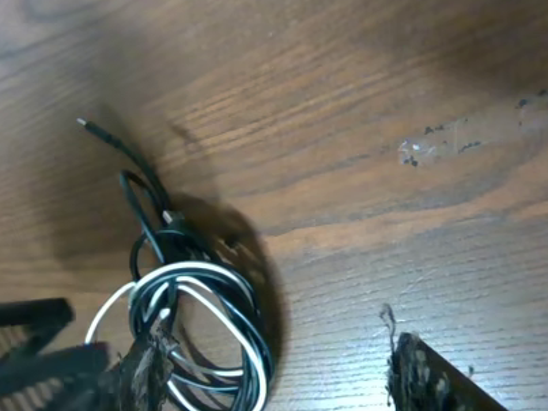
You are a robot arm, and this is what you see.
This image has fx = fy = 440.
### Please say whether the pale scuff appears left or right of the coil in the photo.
right

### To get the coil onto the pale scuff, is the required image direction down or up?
up

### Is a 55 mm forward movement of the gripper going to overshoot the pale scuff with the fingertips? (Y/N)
N

